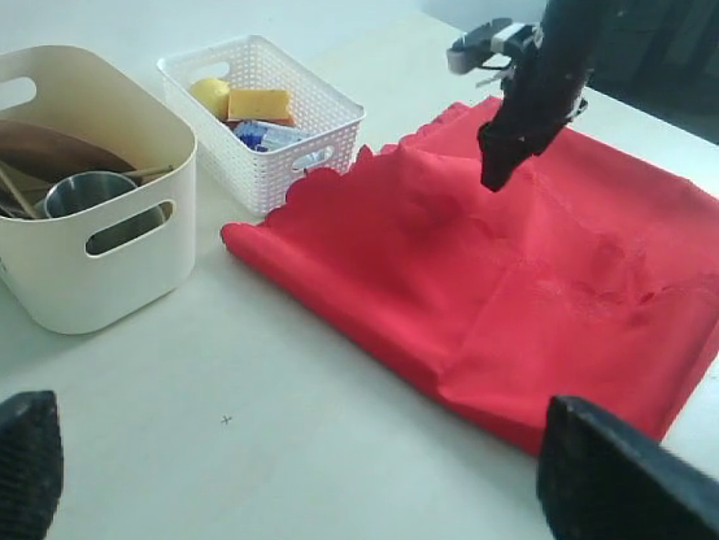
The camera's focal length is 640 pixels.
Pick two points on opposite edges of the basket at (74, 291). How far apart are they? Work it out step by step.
Actual size ≈ 27.1 cm
Edge pixels: (10, 53), (145, 303)
Apparent size = √((145 − 10)² + (303 − 53)²) = 284 px
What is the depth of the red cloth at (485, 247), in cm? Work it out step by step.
Actual size ≈ 36.3 cm
Edge pixels: (350, 170), (704, 372)
Apparent size = √((704 − 350)² + (372 − 170)²) = 408 px
Distance from the camera = focal length × actual size / apparent size = 640 × 36.3 / 408 = 56.9 cm
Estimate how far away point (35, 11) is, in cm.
60.4
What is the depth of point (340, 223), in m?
0.65
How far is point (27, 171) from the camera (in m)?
0.58
